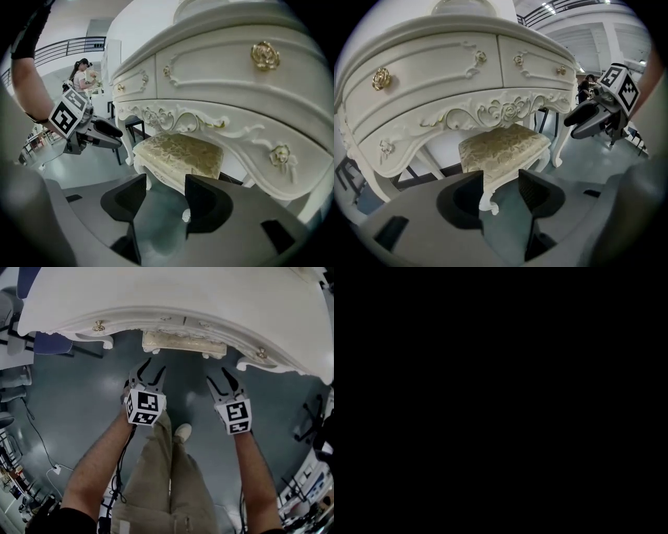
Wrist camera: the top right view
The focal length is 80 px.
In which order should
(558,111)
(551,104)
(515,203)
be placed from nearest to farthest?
(551,104)
(558,111)
(515,203)

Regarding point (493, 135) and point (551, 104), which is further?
point (493, 135)

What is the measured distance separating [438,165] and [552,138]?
1272mm

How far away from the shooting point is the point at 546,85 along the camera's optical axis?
18.6 centimetres

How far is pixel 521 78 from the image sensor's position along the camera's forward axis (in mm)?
154

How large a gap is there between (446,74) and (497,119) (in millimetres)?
121

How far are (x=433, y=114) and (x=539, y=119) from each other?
985 millimetres

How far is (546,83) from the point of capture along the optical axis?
0.600 ft

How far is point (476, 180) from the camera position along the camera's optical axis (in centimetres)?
7.6

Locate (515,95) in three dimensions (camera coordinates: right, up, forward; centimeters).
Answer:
(3.3, 8.5, 16.2)

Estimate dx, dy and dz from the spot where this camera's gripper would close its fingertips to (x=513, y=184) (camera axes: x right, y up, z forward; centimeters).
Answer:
(8.7, -32.6, 40.6)

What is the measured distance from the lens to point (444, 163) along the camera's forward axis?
55.5 cm

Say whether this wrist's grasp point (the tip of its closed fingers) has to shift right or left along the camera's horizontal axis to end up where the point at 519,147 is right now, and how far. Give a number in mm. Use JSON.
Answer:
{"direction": "right", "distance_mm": 55}

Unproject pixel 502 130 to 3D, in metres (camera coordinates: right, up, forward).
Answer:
(0.006, 0.014, 0.367)

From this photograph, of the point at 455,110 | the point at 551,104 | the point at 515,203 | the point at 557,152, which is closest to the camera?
the point at 455,110

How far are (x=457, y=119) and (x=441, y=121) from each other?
0.027m

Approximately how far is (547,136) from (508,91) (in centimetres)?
104.6

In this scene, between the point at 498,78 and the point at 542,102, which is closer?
the point at 498,78

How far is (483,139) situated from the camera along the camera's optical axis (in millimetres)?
320

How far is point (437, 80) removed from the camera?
86mm

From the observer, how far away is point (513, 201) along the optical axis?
0.415 m

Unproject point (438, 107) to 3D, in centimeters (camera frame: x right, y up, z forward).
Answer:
(-9.7, 4.1, 10.1)

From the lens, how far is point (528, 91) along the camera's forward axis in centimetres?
17.3

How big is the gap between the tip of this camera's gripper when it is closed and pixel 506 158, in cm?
11.7

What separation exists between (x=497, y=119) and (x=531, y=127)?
0.635 metres

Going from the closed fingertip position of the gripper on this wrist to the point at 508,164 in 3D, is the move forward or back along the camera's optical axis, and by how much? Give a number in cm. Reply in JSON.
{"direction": "forward", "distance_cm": 10.5}

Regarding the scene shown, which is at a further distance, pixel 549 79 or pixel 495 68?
pixel 549 79
